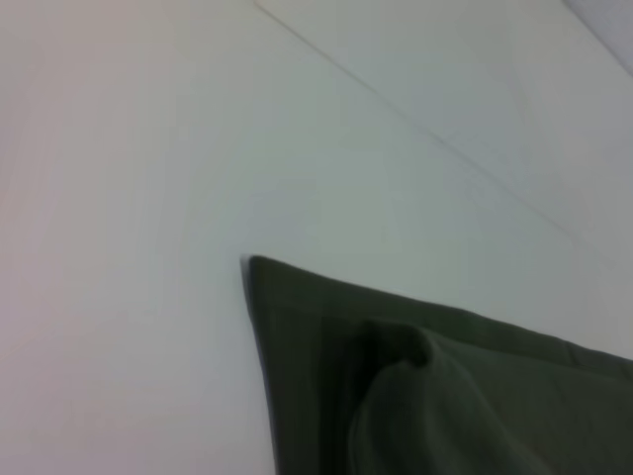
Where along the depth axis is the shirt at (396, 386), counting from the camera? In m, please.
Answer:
0.245 m
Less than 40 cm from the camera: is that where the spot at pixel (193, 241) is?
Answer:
Yep
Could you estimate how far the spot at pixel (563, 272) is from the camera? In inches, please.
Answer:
17.9 in
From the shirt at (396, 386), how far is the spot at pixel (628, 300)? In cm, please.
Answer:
36.3 cm
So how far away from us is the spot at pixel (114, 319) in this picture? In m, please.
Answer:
0.195 m
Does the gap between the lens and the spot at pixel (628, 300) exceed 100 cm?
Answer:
Nope
